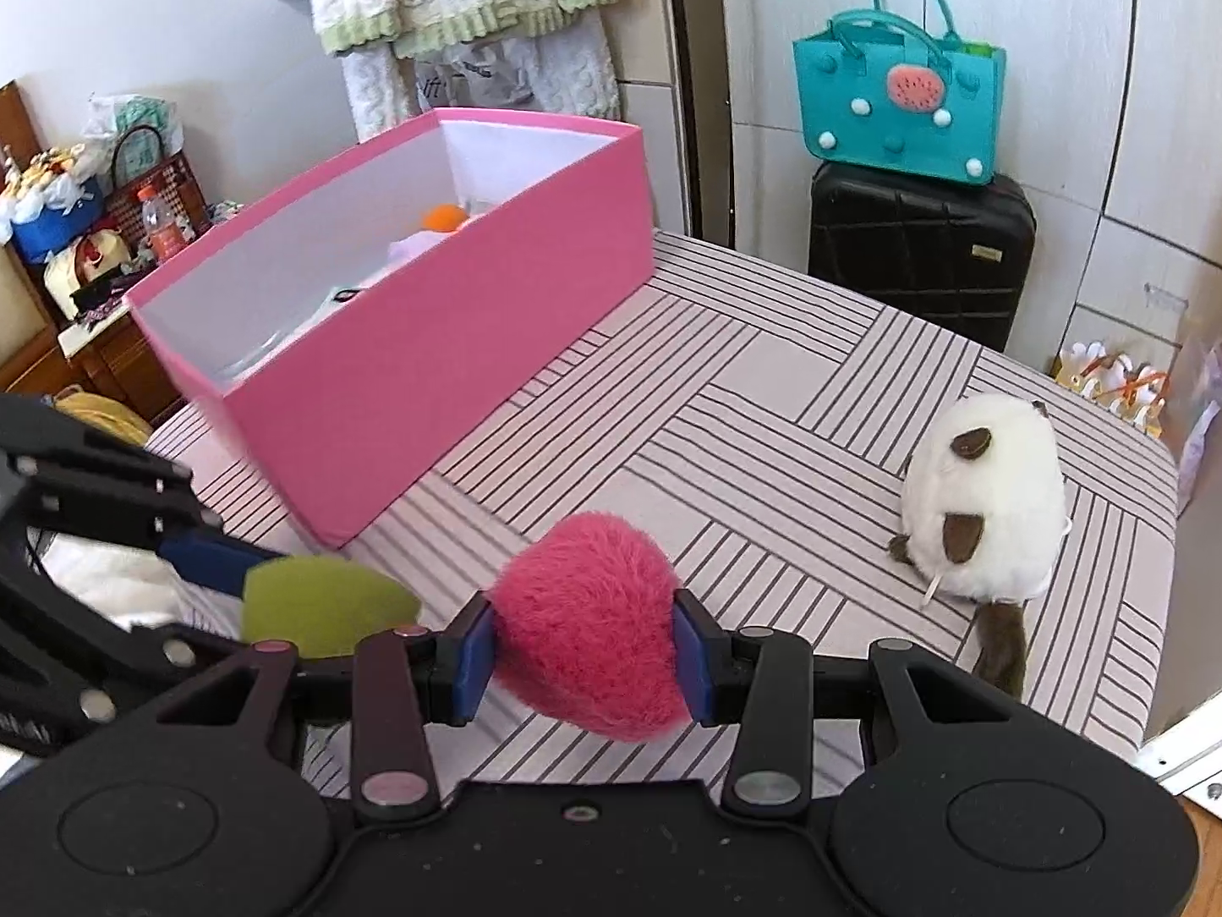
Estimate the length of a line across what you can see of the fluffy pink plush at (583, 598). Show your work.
Real span ~ 5.2 cm
Opposite edges: (578, 514), (593, 731)
Span in pixels = sqrt((593 - 578)**2 + (731 - 514)**2) = 218 px
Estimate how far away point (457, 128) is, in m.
0.439
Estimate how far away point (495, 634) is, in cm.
13.5
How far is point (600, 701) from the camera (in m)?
0.132
